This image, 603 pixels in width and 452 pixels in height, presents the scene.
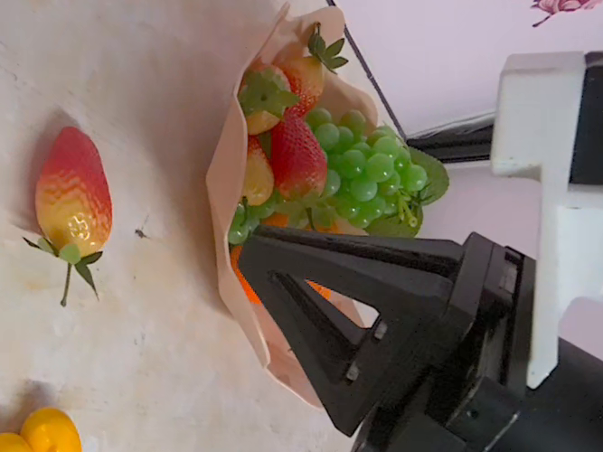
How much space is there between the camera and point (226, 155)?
34.2 centimetres

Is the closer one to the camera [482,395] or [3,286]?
[482,395]

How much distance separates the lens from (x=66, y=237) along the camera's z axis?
25.8cm

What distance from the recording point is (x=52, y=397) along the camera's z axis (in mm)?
270

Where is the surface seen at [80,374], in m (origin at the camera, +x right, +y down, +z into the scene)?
(-0.112, 0.071, 0.287)

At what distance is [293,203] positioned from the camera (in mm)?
412

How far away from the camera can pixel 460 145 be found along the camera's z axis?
3.271ft

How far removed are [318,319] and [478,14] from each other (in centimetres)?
59.2

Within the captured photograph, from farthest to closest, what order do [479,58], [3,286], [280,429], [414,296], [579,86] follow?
[479,58]
[280,429]
[3,286]
[414,296]
[579,86]

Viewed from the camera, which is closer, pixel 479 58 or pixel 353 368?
pixel 353 368

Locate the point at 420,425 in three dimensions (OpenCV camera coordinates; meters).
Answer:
(0.035, 0.059, 0.203)

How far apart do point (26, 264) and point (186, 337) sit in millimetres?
144

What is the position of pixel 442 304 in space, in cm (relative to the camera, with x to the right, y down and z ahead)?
(4.3, 2.5, 21.7)

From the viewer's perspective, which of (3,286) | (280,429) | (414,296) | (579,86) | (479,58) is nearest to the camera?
(579,86)

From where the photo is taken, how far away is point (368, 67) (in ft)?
2.729

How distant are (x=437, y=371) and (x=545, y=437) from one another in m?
0.037

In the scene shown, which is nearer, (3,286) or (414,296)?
(414,296)

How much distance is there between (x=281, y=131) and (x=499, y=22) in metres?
0.456

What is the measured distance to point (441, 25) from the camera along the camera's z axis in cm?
77.0

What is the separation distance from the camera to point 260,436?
479 millimetres

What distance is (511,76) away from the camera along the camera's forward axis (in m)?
0.196

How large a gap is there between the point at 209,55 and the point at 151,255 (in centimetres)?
14.2

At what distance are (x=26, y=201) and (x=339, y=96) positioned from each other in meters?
0.283
